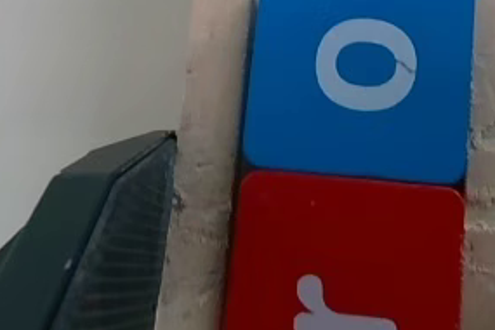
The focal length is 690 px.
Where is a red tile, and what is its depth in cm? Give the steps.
Position in the image: (344, 287)
Endpoints: (228, 285), (459, 307)
Span in pixels = sqrt((459 - 228)^2 + (307 - 285)^2) = 232 px
Real span: about 3.1 cm
Depth = focal length * real span / span in pixels = 690 * 3.1 / 232 = 9.2 cm
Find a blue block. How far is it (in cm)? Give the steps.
Position in the image: (363, 47)
Endpoints: (251, 62), (469, 79)
Span in pixels = sqrt((469 - 251)^2 + (79 - 62)^2) = 219 px
Real span: about 3.1 cm
Depth = focal length * real span / span in pixels = 690 * 3.1 / 219 = 9.8 cm
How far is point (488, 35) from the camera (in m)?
0.10
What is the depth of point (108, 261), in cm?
7.1
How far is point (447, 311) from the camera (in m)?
0.09
